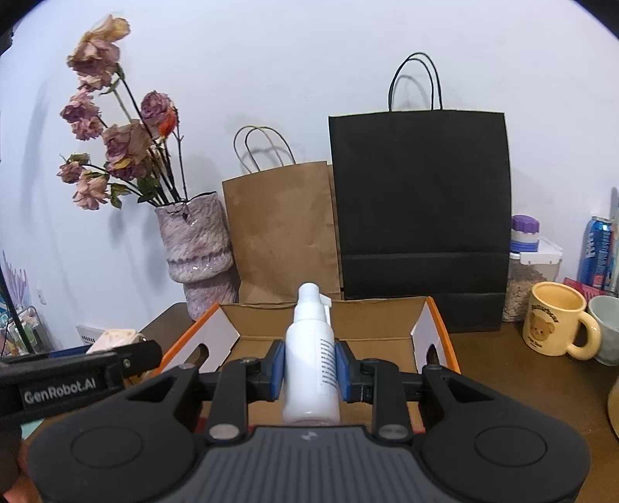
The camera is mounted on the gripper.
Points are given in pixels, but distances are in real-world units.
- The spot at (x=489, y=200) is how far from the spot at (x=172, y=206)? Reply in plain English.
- Between the spot at (x=172, y=206) and the spot at (x=489, y=200), the distance is 491 mm.
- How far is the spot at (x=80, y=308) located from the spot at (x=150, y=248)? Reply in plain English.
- The direct distance between the spot at (x=80, y=308) and the spot at (x=150, y=248) works out to 604 mm.
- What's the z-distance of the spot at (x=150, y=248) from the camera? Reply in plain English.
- The z-distance from the camera to the spot at (x=150, y=248) is 658 mm.
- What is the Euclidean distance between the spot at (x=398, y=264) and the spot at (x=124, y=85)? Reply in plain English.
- Straight-line distance, the spot at (x=398, y=264) to the spot at (x=124, y=85): 756 mm.
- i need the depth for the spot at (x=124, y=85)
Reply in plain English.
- The spot at (x=124, y=85) is at a depth of 480 mm.
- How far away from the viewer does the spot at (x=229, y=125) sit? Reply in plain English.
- The z-distance from the camera to the spot at (x=229, y=125) is 485 mm.
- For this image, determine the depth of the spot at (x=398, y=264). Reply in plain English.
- From the look of it, the spot at (x=398, y=264) is 398 mm from the camera.
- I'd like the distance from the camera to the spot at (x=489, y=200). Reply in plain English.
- The distance from the camera to the spot at (x=489, y=200) comes out to 324 mm.
